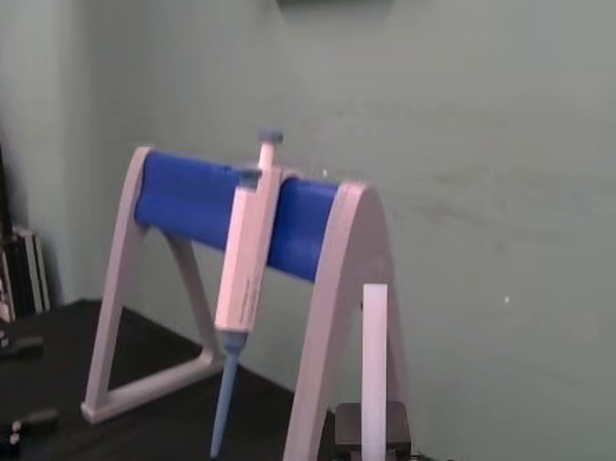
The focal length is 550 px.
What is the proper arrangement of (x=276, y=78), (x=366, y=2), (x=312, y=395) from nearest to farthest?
1. (x=312, y=395)
2. (x=366, y=2)
3. (x=276, y=78)

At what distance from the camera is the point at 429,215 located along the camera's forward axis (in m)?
0.76

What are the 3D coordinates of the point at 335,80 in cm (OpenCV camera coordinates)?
(4.3, -22.8, 82.7)

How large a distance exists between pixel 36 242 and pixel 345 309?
148.8 centimetres

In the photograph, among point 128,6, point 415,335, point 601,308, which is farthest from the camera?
point 128,6

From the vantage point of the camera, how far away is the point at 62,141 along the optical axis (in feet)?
4.80

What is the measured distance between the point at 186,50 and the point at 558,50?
0.70 meters

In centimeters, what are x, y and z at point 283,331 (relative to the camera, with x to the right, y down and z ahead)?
(-4.4, 18.5, 100.7)

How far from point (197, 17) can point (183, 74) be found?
11.3cm

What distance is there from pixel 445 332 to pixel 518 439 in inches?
6.84

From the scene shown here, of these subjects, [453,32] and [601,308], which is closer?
[601,308]

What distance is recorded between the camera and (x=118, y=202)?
4.370 ft

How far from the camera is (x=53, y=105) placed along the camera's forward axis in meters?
1.46

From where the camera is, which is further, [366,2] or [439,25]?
[366,2]

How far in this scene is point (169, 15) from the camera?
3.483ft

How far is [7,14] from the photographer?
153.4 centimetres

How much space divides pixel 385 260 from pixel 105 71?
3.550 feet

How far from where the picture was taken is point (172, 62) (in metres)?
1.08

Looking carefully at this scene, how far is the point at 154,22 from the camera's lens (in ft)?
3.61

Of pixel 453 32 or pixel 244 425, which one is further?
pixel 453 32

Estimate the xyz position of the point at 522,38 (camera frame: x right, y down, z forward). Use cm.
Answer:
(25.6, -23.0, 63.1)

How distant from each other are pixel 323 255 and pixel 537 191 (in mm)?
405

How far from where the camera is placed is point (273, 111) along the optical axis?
925 millimetres
